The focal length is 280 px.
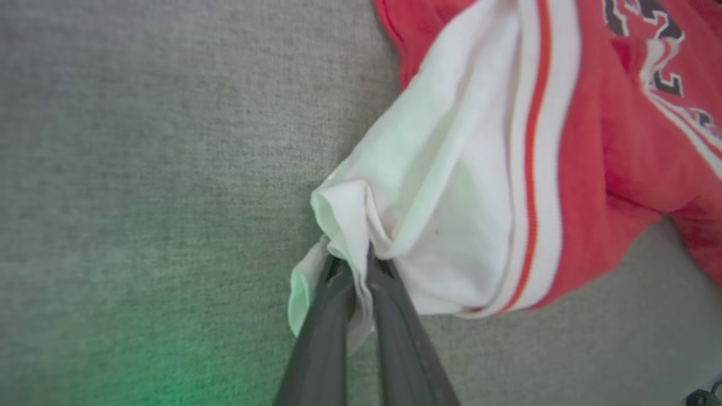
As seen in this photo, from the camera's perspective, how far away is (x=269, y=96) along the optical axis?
3.70 inches

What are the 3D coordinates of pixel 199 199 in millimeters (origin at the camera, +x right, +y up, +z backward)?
(-51, -1, -88)

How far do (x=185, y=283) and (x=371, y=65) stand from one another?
0.099m

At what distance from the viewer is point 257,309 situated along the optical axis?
91 mm

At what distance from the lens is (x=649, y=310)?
0.139 metres

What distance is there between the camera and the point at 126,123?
8.4 centimetres

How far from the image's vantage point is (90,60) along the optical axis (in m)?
0.084

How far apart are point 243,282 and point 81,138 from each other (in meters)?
0.067

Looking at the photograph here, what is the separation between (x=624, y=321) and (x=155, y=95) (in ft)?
0.746

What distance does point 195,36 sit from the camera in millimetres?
91

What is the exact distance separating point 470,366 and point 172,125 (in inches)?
5.59

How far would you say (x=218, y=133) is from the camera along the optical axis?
0.294 feet

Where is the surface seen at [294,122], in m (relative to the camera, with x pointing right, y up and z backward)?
(-0.022, 0.026, -0.095)

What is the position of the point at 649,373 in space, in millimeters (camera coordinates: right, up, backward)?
(154, -93, -136)

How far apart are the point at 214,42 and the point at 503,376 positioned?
17.1cm

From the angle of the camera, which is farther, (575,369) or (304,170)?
(575,369)

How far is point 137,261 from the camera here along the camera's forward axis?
84 millimetres

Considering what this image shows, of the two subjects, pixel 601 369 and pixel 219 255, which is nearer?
pixel 219 255

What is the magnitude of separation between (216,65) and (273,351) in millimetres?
98

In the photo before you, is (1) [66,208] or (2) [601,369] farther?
(2) [601,369]

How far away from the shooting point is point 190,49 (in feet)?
0.296
